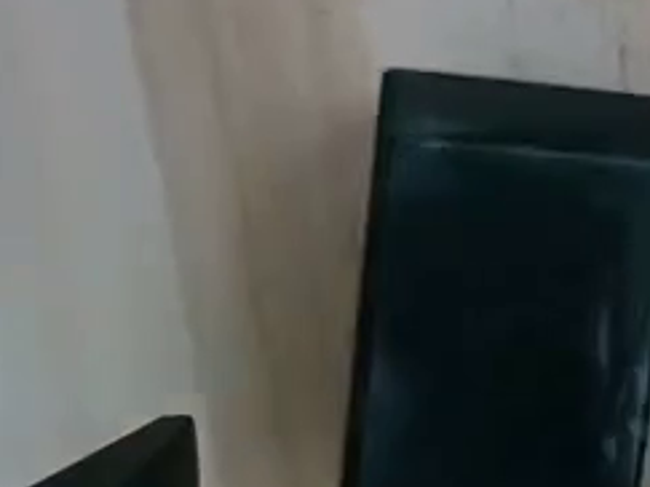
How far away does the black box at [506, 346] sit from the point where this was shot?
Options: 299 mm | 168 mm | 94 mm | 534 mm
94 mm

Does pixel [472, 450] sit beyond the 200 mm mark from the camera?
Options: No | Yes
No

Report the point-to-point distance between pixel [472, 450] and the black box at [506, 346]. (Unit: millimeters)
12 mm

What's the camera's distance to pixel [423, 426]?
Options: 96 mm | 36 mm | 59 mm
96 mm

